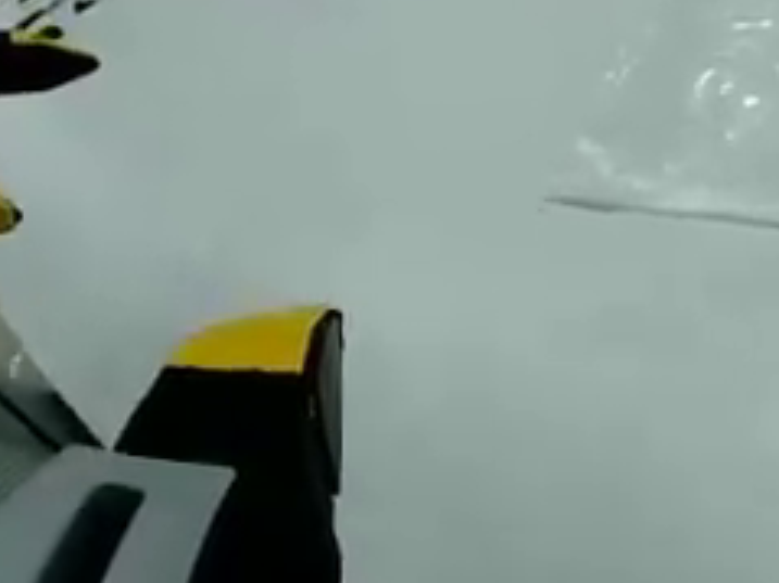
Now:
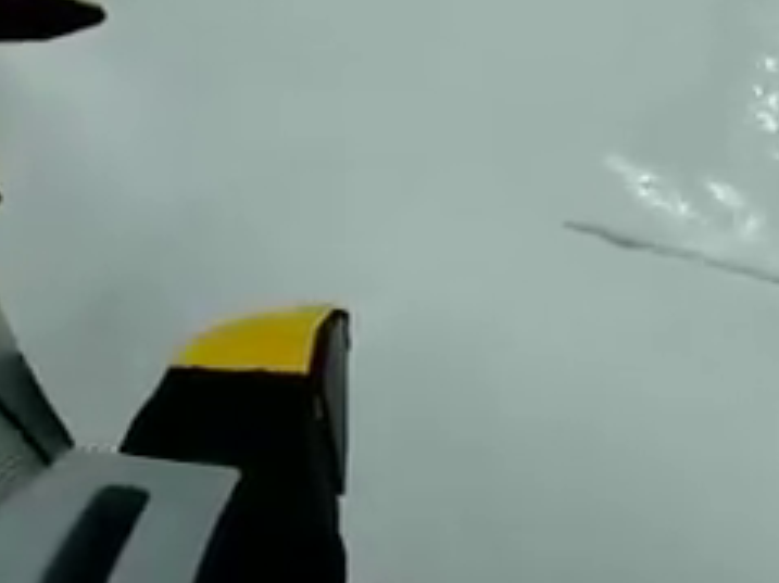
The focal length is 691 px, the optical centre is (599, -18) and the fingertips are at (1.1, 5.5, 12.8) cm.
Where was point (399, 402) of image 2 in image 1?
[397, 408]
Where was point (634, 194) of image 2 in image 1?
[601, 170]
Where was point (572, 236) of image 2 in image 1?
[549, 211]
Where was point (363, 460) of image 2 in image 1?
[357, 462]
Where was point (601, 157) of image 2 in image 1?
[568, 144]
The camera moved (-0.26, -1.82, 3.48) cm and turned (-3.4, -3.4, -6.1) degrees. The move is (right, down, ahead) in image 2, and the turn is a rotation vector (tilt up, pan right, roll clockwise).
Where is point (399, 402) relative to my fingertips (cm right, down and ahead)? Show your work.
Match in image 1: (397, 408)
Lens distortion: too large to triangulate
Depth ≈ 20.4 cm
Right of the camera ≈ -7.1 cm
Down from the camera ≈ 14.8 cm
Offset = (right, down, depth) - fingertips = (-7.1, 14.8, 20.4) - (1.1, 5.5, 12.8) = (-8.2, 9.3, 7.6) cm
Would closing now pinch that exact spot? no
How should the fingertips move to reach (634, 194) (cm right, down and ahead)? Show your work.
Match in image 1: (601, 170)
Lens distortion: small
Corrected for the turn = (601, 170) rotated by (3.4, 3.4, 6.1) degrees = (624, 128)
Disparity in y = 128 - 194 = -66 px
Pixels from centre = 128 - (-18) = 146 px
Depth = (focal length × move down - pixels from centre × move ahead) / disparity = (691 × (-1.82) - 146 × 3.48) / (-66) = (-1257.62 - 508.08) / (-66) = -1765.7 / (-66) = 26.8 cm
Right of the camera ≈ 1.4 cm
Down from the camera ≈ 8.5 cm
Offset = (right, down, depth) - fingertips = (1.4, 8.5, 26.8) - (1.1, 5.5, 12.8) = (0.3, 3.0, 14.0) cm
Would closing now pinch that exact spot? no
